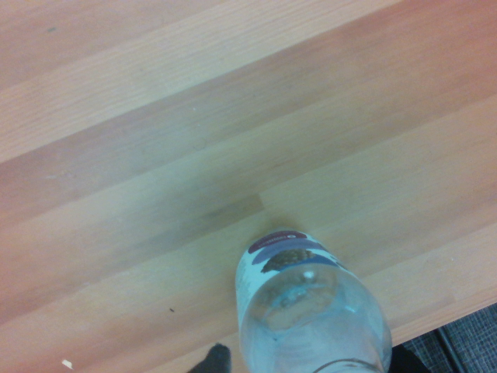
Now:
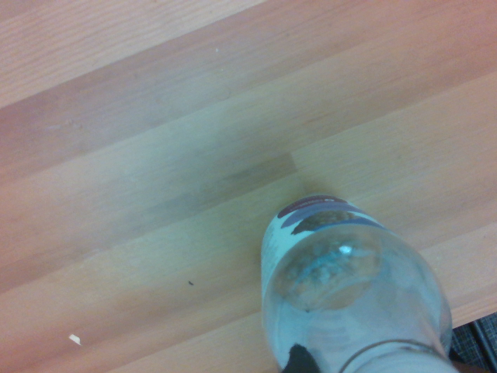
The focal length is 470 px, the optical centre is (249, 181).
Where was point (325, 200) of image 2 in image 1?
[288, 236]
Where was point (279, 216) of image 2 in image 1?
[249, 251]
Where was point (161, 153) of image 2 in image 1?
[145, 196]
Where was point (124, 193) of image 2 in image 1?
[113, 232]
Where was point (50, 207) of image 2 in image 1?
[47, 246]
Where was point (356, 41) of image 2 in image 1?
[310, 99]
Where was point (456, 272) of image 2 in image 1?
[403, 293]
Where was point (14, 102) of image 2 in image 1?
[16, 154]
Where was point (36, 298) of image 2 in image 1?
[34, 328]
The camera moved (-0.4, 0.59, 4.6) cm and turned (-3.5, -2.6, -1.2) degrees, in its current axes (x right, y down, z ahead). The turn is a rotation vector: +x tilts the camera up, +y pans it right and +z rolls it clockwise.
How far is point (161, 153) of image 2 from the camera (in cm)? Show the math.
In image 1: (145, 196)
Lens distortion: small
Without the rotation = (145, 196) rotated by (3.5, 2.6, 1.2) degrees = (167, 165)
Parallax in y = 165 - 153 = 12 px
Pixels from centre = 165 - 181 = -16 px
Depth = (focal length · move down - pixels from centre · move ahead) / parallax = (470 · 0.59 - (-16) · 4.6) / 12 = (277.3 - (-73.6)) / 12 = 350.9 / 12 = 29.2 cm
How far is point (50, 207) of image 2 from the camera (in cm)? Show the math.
In image 1: (47, 246)
Lens distortion: small
Without the rotation = (47, 246) rotated by (3.5, 2.6, 1.2) degrees = (72, 212)
Parallax in x = 72 - 50 = 22 px
Pixels from centre = 72 - 249 = -177 px
Depth = (focal length · move right - pixels from centre · move ahead) / parallax = (470 · (-0.4) - (-177) · 4.6) / 22 = (-188 - (-814.2)) / 22 = 626.2 / 22 = 28.5 cm
